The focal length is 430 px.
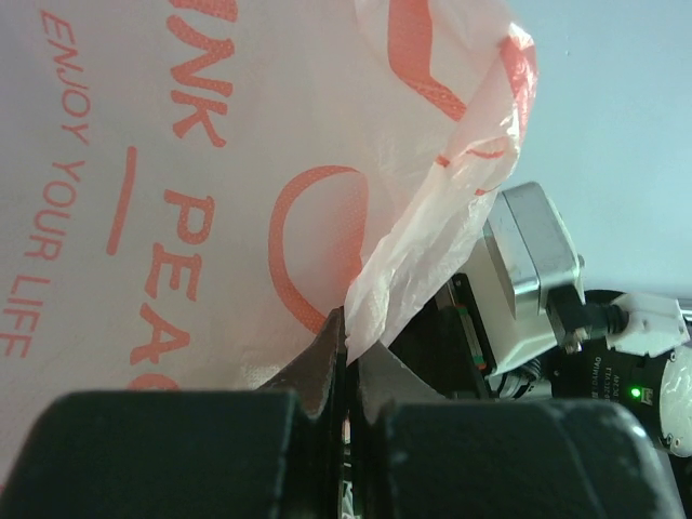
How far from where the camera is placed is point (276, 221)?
7.20 inches

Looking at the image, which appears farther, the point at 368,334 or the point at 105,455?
the point at 368,334

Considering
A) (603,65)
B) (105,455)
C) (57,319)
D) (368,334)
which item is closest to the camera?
(105,455)

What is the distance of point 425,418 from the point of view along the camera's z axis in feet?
0.11

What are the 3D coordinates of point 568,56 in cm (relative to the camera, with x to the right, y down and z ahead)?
(31.3, -29.6, 60.7)

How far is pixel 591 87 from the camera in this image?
2.050ft

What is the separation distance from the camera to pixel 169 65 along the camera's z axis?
18.5 cm

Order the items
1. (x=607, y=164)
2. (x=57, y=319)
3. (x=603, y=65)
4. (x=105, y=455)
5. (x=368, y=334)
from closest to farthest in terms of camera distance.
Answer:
(x=105, y=455) < (x=368, y=334) < (x=57, y=319) < (x=603, y=65) < (x=607, y=164)

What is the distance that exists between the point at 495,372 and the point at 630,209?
2.309ft

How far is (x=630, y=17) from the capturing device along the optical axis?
0.56 meters

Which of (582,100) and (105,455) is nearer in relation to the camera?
(105,455)

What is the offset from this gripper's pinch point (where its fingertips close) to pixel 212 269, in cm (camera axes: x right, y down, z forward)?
(-5.7, -1.5, 3.0)

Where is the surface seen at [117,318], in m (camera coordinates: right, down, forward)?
(-0.094, 0.023, 0.169)

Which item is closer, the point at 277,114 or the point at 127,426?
the point at 127,426

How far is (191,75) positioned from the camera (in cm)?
18.5

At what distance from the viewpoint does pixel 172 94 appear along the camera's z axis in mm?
185

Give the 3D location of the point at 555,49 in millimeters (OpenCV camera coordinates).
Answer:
(293, -306, 605)

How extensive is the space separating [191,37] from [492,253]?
0.521ft

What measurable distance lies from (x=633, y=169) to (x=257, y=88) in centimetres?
71.2

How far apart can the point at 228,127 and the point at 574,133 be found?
65.4 cm

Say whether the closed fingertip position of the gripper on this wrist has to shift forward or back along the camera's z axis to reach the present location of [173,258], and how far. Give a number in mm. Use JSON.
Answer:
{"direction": "forward", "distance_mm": 27}

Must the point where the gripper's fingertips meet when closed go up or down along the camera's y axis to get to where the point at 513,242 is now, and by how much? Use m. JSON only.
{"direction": "up", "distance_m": 0.025}

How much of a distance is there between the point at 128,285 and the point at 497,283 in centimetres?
15.3

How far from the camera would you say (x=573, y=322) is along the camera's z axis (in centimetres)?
14.6

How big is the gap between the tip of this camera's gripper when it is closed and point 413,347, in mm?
75

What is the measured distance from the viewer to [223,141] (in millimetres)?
186
